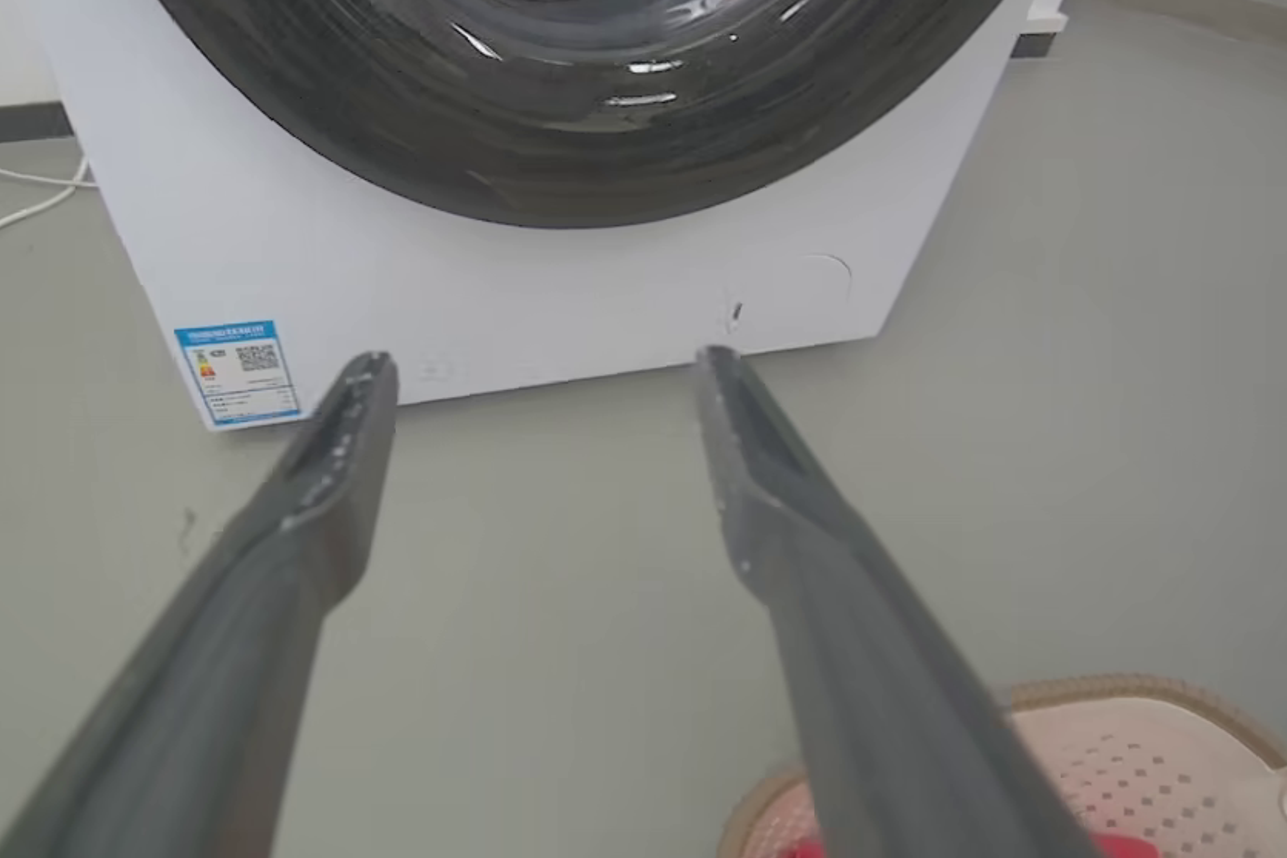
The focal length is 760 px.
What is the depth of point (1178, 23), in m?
1.412
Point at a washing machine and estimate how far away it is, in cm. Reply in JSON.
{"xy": [530, 59], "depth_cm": 43.5}
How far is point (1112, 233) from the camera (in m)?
0.907
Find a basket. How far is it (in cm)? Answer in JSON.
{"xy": [1173, 775], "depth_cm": 37.4}
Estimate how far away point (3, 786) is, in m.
0.453
